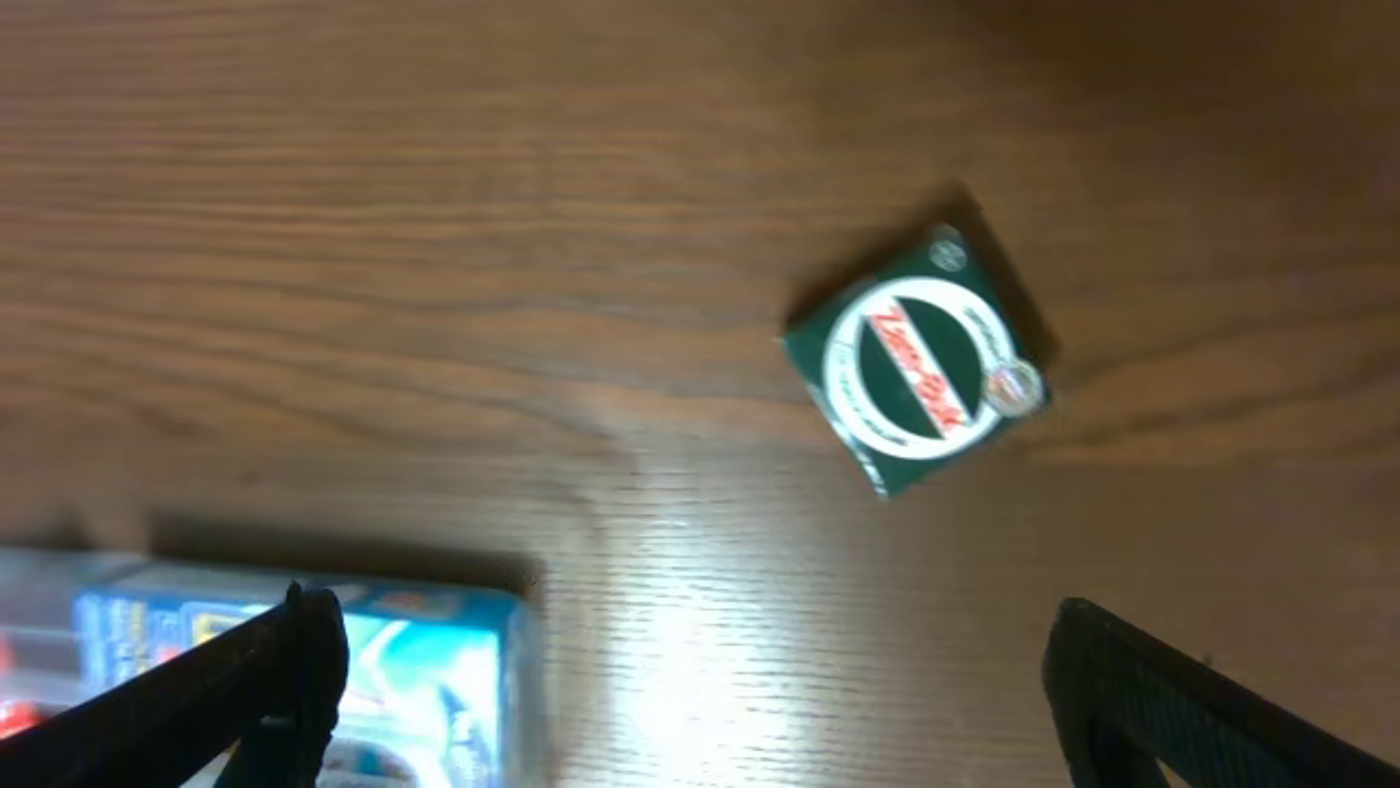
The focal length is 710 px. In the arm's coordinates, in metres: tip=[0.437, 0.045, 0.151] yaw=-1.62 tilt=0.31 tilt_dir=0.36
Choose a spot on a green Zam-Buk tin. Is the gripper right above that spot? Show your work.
Green Zam-Buk tin: at (906, 351)
Going straight down, the gripper lands at: (754, 423)
Error right in the image ≈ 0.048 m
Error up in the image ≈ 0.029 m
Image right, in the arm's axes = (cos(yaw), sin(yaw)) = (cos(-1.62), sin(-1.62)) = (-0.049, -0.999)
Image up, in the arm's axes = (-sin(yaw), cos(yaw)) = (0.999, -0.049)
Move = error right · image right + error up · image up = 0.048 · (-0.049, -0.999) + 0.029 · (0.999, -0.049) = (0.027, -0.049) m
New position = tip + move = (0.437, 0.045) + (0.027, -0.049) = (0.464, -0.004) m
Length of the move = √(0.027² + (-0.049)²) = 0.056 m
Lined up (within 0.02 m)? 0.056 ≥ 0.02, so no
